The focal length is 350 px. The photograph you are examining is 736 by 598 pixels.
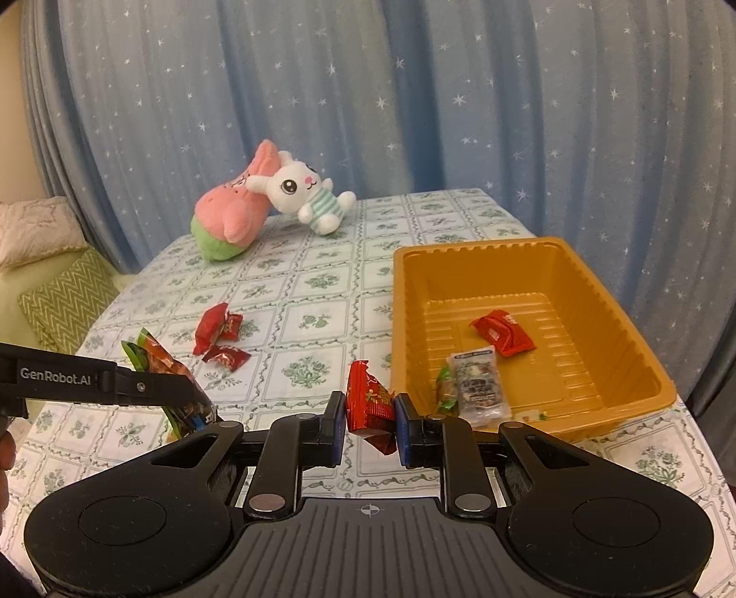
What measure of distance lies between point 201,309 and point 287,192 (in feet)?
0.83

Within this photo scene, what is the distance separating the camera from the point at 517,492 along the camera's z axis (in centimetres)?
6.5

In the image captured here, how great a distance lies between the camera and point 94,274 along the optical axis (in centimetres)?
106.5

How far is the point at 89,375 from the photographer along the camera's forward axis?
102 millimetres

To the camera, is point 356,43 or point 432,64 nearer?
point 356,43

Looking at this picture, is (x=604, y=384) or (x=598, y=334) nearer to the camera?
(x=604, y=384)

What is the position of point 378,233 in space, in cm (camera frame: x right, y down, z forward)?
(1.8, -11.7, 62.0)

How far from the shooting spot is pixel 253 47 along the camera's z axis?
70.0cm

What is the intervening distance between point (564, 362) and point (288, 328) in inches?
12.54

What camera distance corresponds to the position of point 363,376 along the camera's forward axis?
13.1 cm

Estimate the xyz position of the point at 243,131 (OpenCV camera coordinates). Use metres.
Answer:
(-0.367, -0.502, 0.914)

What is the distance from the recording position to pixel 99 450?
28.4 centimetres

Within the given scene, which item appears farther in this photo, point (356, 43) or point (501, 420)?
point (356, 43)

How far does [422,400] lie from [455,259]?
19.9 centimetres

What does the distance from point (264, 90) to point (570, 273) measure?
83.2 cm

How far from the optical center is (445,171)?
83.3 centimetres

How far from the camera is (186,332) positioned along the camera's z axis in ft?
1.49

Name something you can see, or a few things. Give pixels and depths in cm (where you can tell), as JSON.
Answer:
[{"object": "blue starred curtain", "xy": [418, 86], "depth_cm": 73.5}, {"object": "clear printed packet", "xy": [479, 389]}, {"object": "red snack packet", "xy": [370, 403], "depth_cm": 12.3}]
